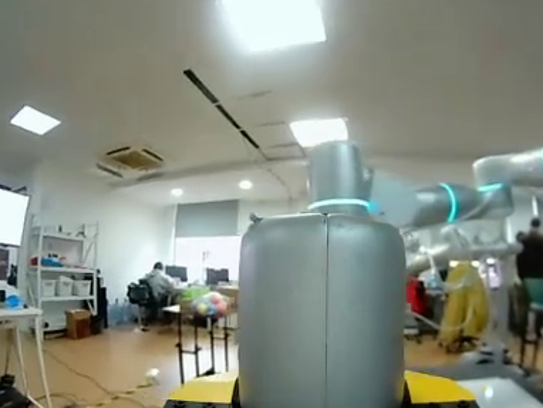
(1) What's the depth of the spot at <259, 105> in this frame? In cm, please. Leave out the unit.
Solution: 292.9
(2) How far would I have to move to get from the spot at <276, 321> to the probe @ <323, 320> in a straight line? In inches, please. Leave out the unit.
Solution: 0.5
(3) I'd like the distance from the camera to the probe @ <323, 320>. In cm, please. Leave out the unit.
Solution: 6.9
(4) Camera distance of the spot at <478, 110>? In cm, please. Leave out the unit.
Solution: 245.1
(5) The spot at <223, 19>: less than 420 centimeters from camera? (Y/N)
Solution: Y.
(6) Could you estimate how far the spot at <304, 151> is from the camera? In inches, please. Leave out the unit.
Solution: 156.7
